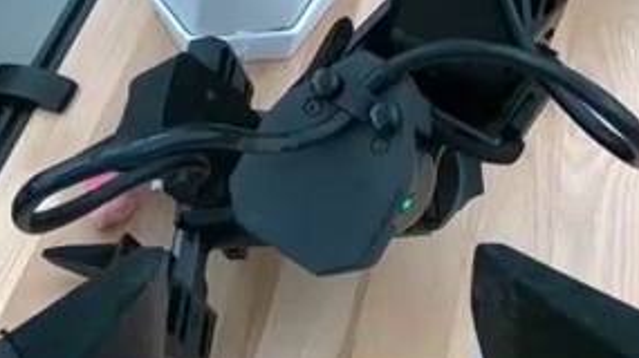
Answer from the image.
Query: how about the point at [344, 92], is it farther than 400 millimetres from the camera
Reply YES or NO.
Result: NO.
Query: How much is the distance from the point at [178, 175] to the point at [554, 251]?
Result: 221 millimetres.
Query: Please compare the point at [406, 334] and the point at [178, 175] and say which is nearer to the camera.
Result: The point at [178, 175].
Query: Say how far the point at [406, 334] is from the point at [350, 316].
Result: 30 millimetres.
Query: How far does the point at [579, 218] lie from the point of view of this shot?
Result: 422 millimetres.
